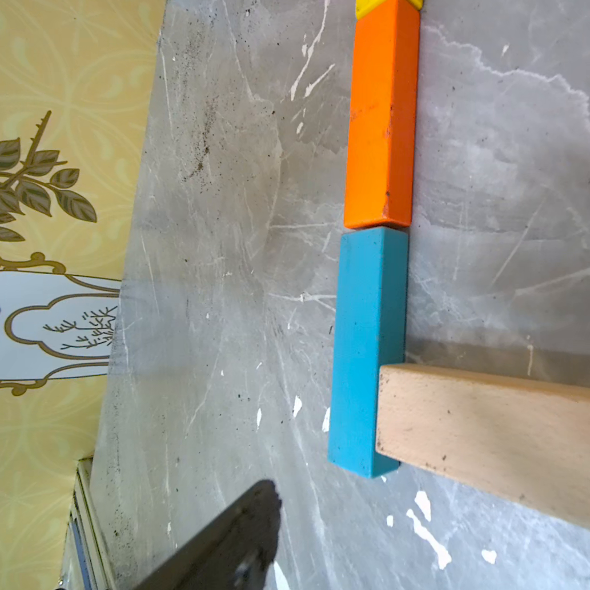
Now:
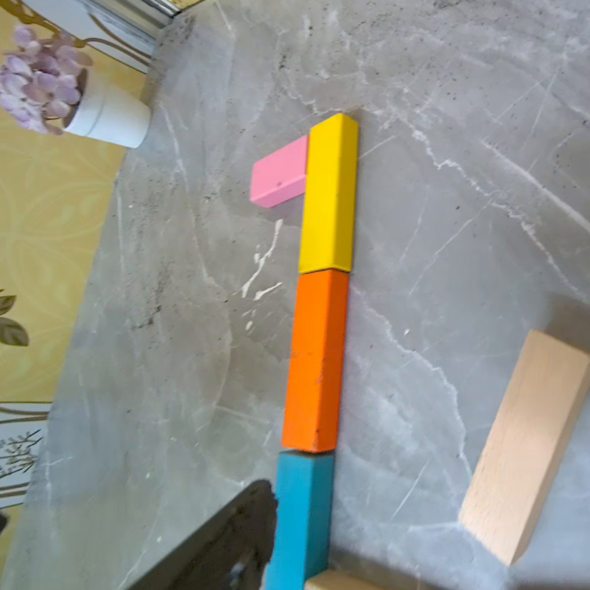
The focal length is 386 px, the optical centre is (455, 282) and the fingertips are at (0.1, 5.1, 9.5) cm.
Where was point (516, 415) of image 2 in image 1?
out of view
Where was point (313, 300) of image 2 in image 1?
[376, 41]
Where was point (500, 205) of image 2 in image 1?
out of view
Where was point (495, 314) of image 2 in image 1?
out of view
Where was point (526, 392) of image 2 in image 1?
out of view
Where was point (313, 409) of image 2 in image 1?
[381, 169]
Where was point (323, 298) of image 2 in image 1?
[389, 36]
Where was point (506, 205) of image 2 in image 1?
out of view
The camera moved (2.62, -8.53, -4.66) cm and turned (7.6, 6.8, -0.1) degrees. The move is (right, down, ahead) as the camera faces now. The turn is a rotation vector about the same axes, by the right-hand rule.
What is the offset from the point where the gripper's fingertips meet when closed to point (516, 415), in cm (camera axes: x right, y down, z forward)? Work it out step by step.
In image 1: out of view, so can't triangulate
Depth by eye ≈ 14.6 cm
Right of the camera ≈ 2.3 cm
Down from the camera ≈ 4.7 cm
Offset = (right, down, depth) − fingertips = (2.3, 4.7, 14.6) − (0.1, 5.1, 9.5) = (2.2, -0.4, 5.1) cm
Between the fingers? no
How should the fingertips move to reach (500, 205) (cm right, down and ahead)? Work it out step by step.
In image 1: out of view, so can't triangulate
Depth by eye ≈ 18.5 cm
Right of the camera ≈ 2.1 cm
Down from the camera ≈ -3.5 cm
Offset = (right, down, depth) − fingertips = (2.1, -3.5, 18.5) − (0.1, 5.1, 9.5) = (2.0, -8.6, 9.0) cm
Between the fingers? no
